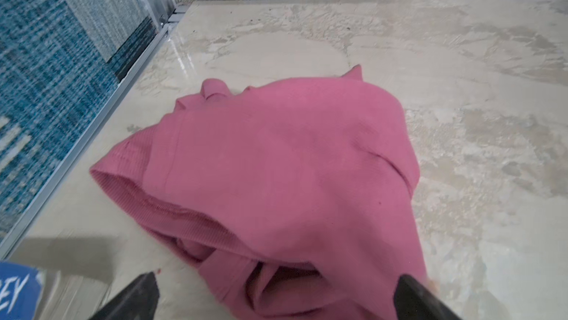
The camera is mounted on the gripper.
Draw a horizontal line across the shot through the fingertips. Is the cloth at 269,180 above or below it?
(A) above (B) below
A

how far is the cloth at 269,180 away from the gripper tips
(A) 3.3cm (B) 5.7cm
B

